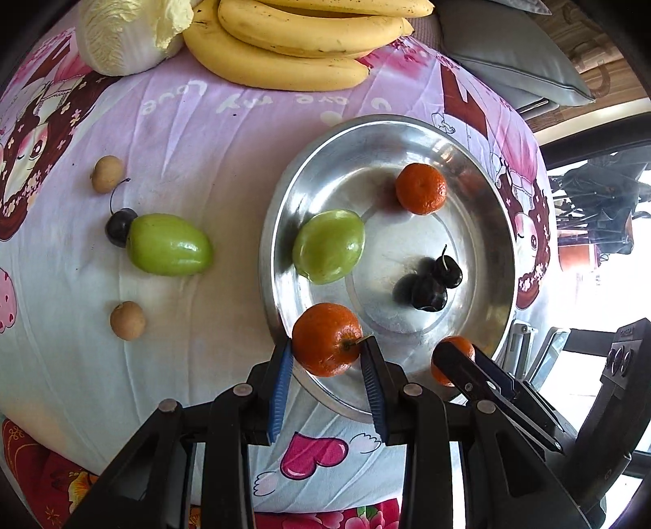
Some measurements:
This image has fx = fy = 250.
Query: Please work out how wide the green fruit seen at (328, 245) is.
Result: 3.9 centimetres
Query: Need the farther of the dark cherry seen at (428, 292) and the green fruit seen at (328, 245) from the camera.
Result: The dark cherry
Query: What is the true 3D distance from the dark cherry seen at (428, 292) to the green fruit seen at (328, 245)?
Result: 8.7 centimetres
